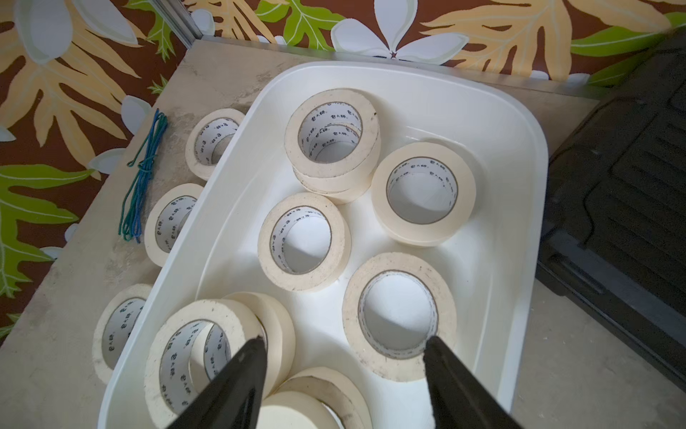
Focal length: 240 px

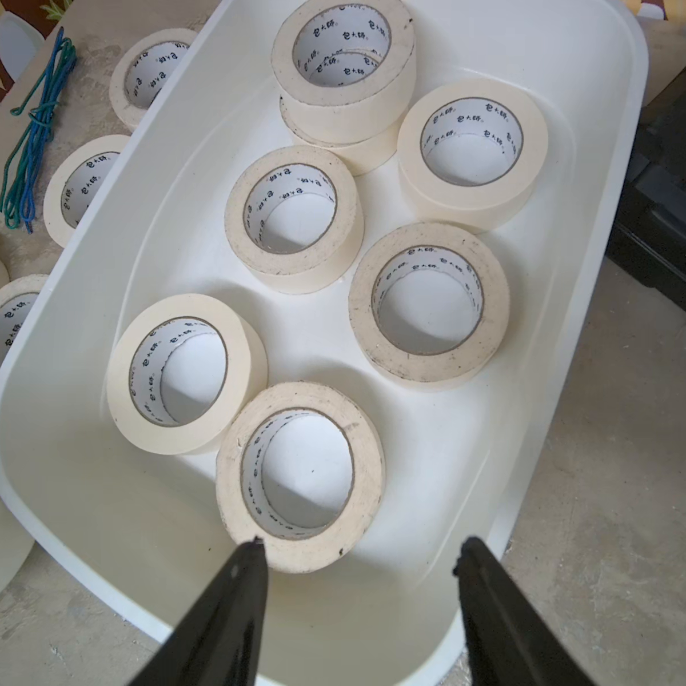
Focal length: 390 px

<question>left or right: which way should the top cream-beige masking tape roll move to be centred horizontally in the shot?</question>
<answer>left</answer>
